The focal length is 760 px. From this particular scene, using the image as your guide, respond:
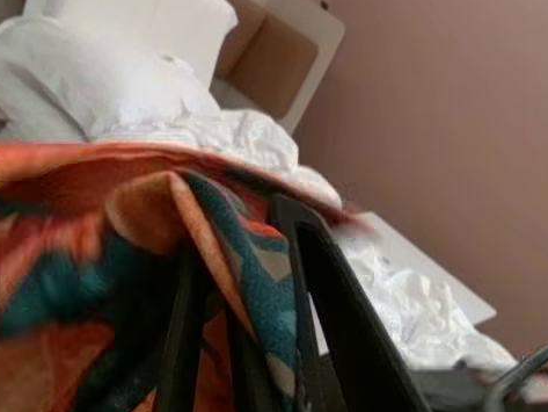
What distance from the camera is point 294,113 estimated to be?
2.809 meters

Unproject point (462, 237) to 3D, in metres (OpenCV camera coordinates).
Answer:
(0.667, 0.116, 2.787)

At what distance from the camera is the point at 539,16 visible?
2686mm

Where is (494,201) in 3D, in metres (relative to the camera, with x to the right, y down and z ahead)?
(0.761, -0.012, 2.741)

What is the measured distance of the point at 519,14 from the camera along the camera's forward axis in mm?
2713

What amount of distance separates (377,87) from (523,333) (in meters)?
1.044

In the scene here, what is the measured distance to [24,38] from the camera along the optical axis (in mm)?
1676

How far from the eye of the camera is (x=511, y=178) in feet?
8.924

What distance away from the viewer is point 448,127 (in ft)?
9.232

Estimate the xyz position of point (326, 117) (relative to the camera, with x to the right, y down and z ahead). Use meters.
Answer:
(0.192, -0.345, 3.032)

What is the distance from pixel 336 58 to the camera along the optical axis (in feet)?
9.910

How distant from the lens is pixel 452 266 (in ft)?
9.196

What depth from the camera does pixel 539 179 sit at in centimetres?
267.8
